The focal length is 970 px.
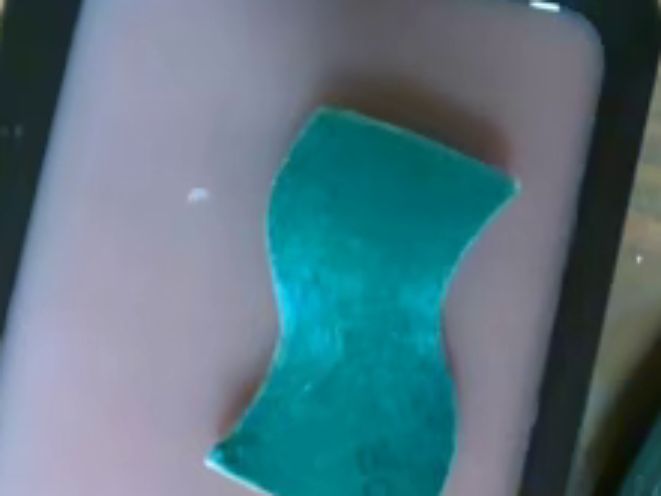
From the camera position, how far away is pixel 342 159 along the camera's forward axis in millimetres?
285

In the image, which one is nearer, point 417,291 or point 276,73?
point 417,291

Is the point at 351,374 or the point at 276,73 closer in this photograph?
the point at 351,374

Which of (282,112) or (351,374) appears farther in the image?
(282,112)

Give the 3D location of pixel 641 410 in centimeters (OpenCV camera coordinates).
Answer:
(9.9, 5.2, 30.8)

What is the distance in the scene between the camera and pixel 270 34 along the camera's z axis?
0.317 m

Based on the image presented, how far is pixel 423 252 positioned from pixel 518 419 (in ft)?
0.220

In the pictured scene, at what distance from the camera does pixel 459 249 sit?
0.286 meters

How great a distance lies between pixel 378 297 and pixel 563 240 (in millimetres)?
68

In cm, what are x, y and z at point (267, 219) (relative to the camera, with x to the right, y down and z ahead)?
(-1.9, -0.8, 29.3)

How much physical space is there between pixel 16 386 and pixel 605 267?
19.1 cm

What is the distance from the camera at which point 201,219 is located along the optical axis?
316 mm

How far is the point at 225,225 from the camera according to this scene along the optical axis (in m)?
0.315

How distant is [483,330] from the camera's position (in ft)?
1.016

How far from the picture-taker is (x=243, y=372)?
313 mm

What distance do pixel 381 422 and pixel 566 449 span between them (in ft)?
0.199

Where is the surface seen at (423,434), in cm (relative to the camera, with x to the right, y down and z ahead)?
(2.7, 5.4, 28.2)

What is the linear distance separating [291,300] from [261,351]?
34mm

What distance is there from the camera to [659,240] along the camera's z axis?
0.311 m

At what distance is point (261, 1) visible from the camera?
31.8 cm

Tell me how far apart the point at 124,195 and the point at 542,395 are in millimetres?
149
